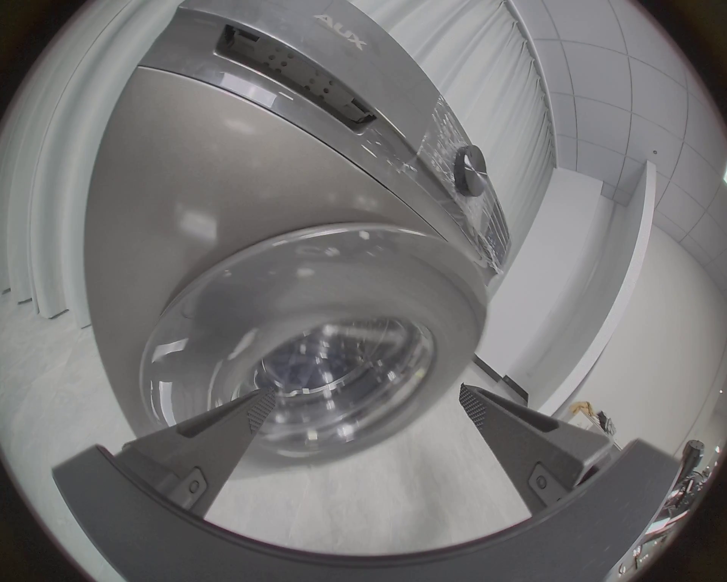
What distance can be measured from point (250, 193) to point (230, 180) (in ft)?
0.052

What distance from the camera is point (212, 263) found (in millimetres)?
121

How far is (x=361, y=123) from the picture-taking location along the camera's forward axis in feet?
0.383

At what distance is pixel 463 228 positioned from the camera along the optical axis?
235 millimetres

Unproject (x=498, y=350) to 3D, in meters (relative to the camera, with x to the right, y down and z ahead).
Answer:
(1.669, 0.743, 2.064)

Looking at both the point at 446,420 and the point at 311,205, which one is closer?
the point at 311,205

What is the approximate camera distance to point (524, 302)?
1.933 meters

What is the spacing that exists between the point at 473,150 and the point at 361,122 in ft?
0.454

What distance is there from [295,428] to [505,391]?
2486mm

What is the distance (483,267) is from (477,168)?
202mm

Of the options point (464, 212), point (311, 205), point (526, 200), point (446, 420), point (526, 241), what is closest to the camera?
point (311, 205)

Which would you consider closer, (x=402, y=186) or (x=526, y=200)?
(x=402, y=186)

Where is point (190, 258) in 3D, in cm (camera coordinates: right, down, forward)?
(-12.2, -2.3, 11.0)

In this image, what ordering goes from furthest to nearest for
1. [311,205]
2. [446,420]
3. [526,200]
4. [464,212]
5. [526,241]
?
[526,241] > [526,200] > [446,420] > [464,212] > [311,205]

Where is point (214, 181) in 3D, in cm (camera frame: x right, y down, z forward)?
(-9.3, -6.8, 9.5)

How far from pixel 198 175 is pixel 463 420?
5.034ft

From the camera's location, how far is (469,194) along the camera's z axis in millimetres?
189

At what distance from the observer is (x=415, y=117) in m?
0.126

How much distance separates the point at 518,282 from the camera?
6.579 feet

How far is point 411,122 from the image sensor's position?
0.412ft

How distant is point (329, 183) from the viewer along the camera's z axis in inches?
5.22

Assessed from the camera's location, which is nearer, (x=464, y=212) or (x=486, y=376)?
(x=464, y=212)

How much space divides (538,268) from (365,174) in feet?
8.910
